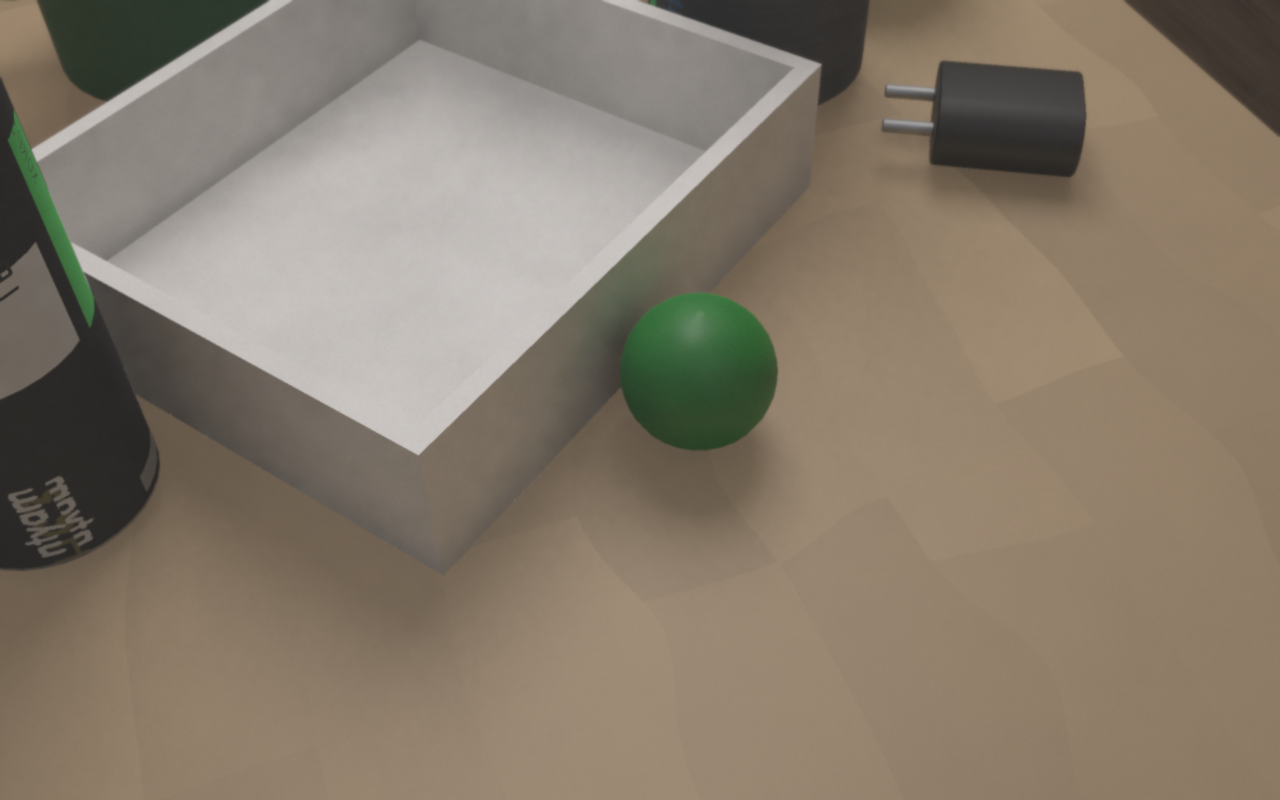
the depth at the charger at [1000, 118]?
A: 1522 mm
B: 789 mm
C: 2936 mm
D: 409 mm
D
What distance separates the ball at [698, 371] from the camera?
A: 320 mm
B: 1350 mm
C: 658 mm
A
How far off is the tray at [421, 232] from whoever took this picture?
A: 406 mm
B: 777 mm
A
